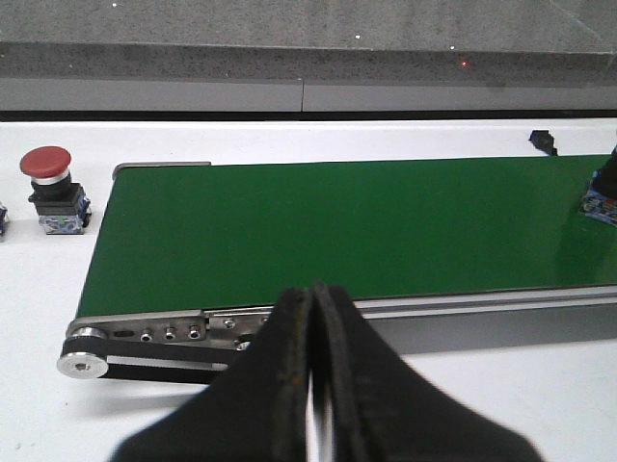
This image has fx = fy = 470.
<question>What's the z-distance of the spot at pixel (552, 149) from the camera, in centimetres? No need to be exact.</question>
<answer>around 57 cm</answer>
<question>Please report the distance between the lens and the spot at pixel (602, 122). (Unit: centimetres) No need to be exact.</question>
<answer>around 64 cm</answer>
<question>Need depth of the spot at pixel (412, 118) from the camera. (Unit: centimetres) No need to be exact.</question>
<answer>around 62 cm</answer>
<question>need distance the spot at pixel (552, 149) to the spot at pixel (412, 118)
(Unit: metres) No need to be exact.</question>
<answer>around 0.17 m</answer>
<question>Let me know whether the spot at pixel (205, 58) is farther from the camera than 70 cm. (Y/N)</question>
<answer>N</answer>
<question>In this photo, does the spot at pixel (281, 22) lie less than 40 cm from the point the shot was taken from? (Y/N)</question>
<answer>N</answer>
